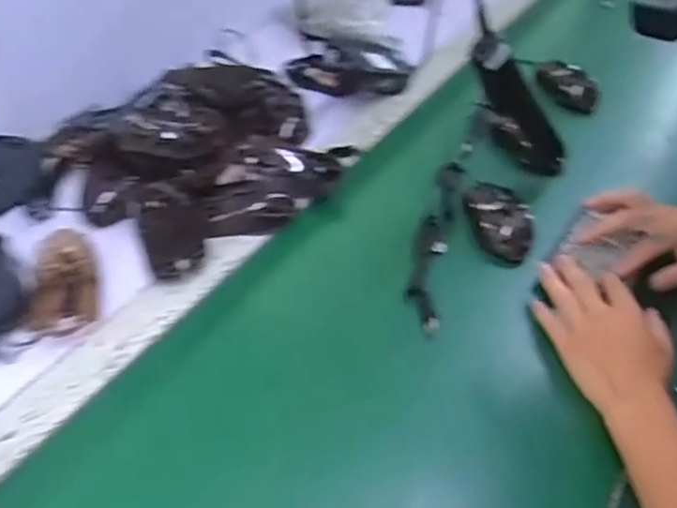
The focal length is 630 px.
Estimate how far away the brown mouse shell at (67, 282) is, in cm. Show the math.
Edges: (75, 230), (59, 336)
Physical span across the line of sight ≈ 9.8 cm
Span in the image = √((75 - 59)² + (336 - 230)²) = 107 px
Depth = focal length · physical span / span in the image = 630 · 9.8 / 107 = 57.7 cm
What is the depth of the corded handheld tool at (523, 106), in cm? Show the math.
Edges: (479, 39), (555, 175)
Physical span across the line of sight ≈ 17.3 cm
Span in the image = √((555 - 479)² + (175 - 39)²) = 156 px
Depth = focal length · physical span / span in the image = 630 · 17.3 / 156 = 69.9 cm
